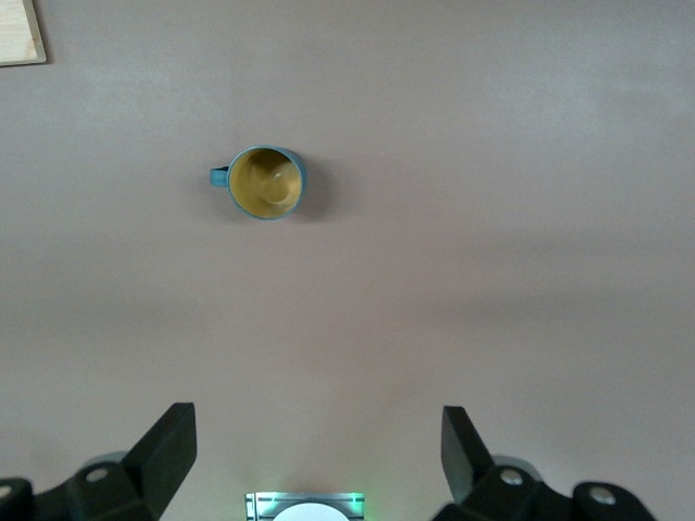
sensor-to-spot at pixel (124,252) distance (millimetres): 575
sensor-to-spot at pixel (344,291) distance (millimetres): 592
sensor-to-spot at pixel (266,293) distance (millimetres): 592
sensor-to-spot at pixel (508,474) distance (millimetres): 104
